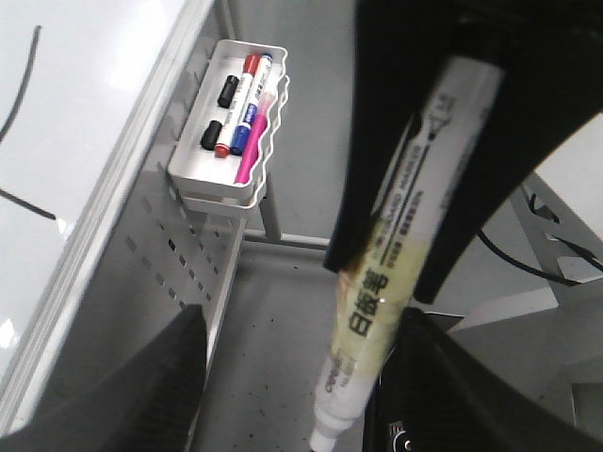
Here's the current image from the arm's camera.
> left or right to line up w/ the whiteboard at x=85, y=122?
left
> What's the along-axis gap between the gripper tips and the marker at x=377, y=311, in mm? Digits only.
15
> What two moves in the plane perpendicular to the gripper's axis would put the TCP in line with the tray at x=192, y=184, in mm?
104 left, 69 down
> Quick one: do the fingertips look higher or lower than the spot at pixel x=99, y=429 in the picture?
higher
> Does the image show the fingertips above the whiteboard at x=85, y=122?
no
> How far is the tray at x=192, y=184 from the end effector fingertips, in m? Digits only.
0.368
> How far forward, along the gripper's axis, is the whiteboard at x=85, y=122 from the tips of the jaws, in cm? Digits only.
19.0
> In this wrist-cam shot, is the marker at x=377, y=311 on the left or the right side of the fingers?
right
